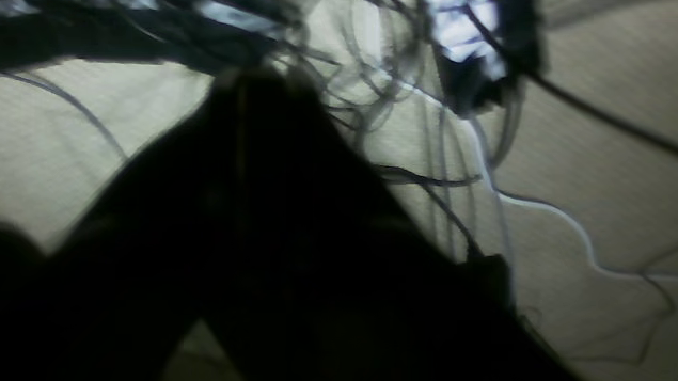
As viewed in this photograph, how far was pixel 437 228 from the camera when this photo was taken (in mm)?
881

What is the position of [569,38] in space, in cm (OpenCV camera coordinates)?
(27.9, -18.8, 73.9)

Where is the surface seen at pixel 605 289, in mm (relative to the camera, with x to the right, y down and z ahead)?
(403, 149, 964)

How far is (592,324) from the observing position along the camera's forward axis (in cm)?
100.3

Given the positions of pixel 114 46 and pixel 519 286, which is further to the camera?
pixel 519 286

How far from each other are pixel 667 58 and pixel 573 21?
0.437 feet

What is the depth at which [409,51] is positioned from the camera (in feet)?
2.342

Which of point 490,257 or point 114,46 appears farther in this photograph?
point 490,257

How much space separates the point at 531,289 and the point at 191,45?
64.0 centimetres

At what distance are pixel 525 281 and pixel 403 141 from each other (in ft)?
1.060

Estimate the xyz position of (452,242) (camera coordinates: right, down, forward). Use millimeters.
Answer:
(163, 75, 899)

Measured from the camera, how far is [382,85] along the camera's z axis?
73.9cm

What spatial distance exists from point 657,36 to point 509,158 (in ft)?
0.740

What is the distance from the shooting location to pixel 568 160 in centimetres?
83.2

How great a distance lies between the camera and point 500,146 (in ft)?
2.668

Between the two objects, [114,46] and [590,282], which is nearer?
[114,46]

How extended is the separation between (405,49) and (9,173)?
55.9cm

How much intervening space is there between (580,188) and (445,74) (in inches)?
10.94

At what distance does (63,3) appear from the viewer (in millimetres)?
606

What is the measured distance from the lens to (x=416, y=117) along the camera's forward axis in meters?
0.770

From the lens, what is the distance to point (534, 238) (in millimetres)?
901
